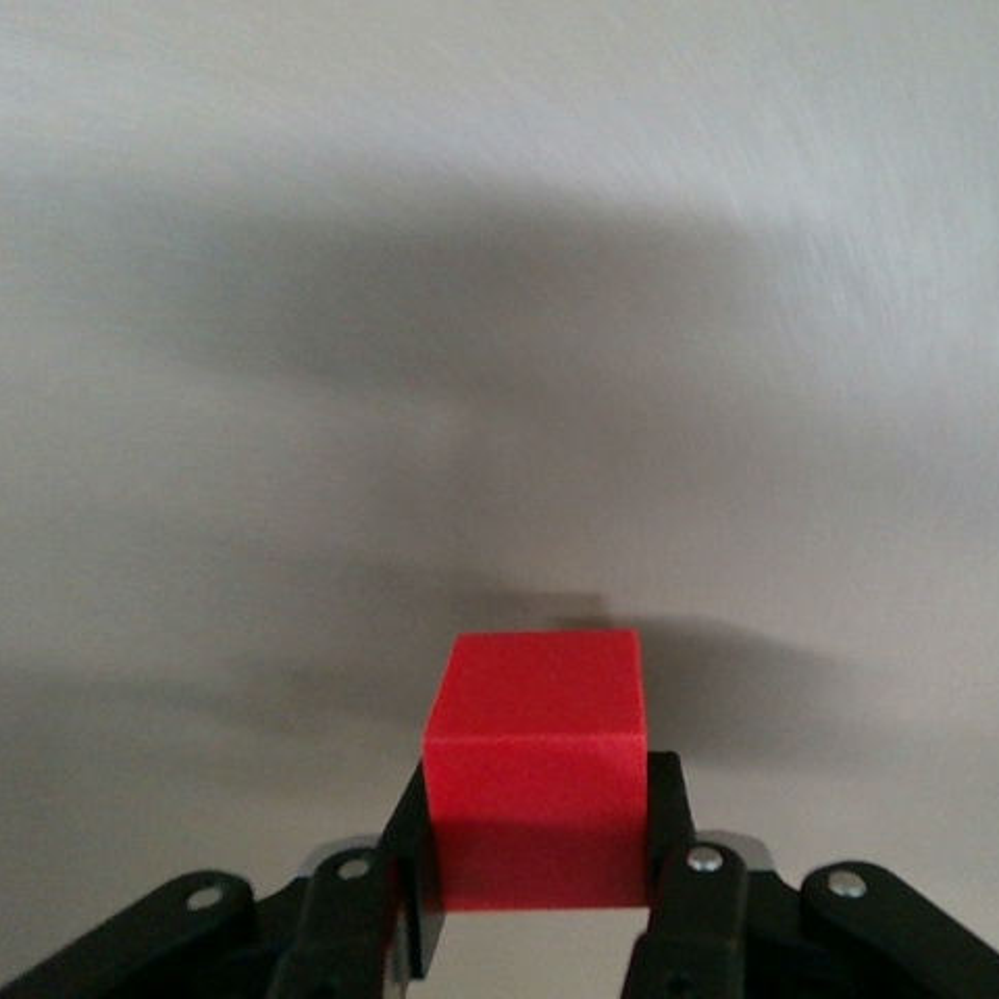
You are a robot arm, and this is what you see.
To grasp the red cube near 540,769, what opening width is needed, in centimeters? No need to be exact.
3 centimeters
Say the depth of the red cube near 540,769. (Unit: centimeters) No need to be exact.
12 centimeters
